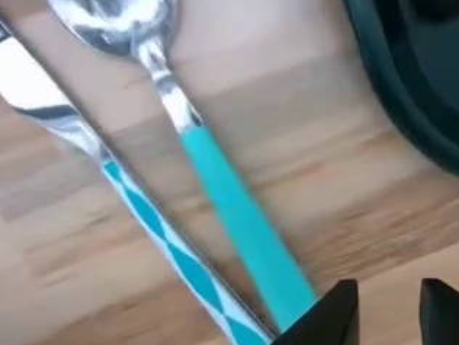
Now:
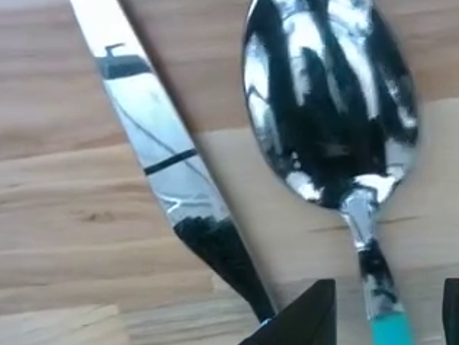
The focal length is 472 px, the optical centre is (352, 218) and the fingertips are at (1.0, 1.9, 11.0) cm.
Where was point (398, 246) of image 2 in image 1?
[188, 83]
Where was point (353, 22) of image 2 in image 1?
out of view
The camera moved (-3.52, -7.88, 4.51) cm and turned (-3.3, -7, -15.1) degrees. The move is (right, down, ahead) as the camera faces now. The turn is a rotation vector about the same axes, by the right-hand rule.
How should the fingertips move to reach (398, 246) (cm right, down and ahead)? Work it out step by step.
Same point in image 1: (188, 83)
Lens distortion: small
With the camera's turn undone = (188, 83) rotated by (3.3, 7, 15.1) degrees = (290, 27)
Shift in y = 27 - 246 = -219 px
Pixels from centre = 27 - 218 = -191 px
Depth = (focal length × move down - pixels from centre × move ahead) / shift = (472 × (-7.88) - (-191) × 4.51) / (-219) = (-3719.36 - (-861.41)) / (-219) = -2857.95 / (-219) = 13.0 cm
Right of the camera = (x - centre x) × depth / focal length = (398 - 352) × 13.0 / 472 = 1.3 cm
Down from the camera = (y - centre y) × depth / focal length = (246 - 218) × 13.0 / 472 = 0.8 cm
From the fingertips = (right, down, depth) - fingertips = (1.3, 0.8, 13.0) - (1.0, 1.9, 11.0) = (0.3, -1.1, 2.0) cm
Between the fingers? no
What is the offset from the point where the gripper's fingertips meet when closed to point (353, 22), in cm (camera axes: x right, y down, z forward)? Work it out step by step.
Same point in image 1: out of view, so can't triangulate
Estimated depth ≈ 10.7 cm
Right of the camera = (x - centre x) × depth / focal length = (353 - 352) × 10.7 / 472 = 0.0 cm
Down from the camera = (y - centre y) × depth / focal length = (22 - 218) × 10.7 / 472 = -4.4 cm
From the fingertips = (right, down, depth) - fingertips = (0.0, -4.4, 10.7) - (1.0, 1.9, 11.0) = (-1.0, -6.3, -0.3) cm
Between the fingers? no
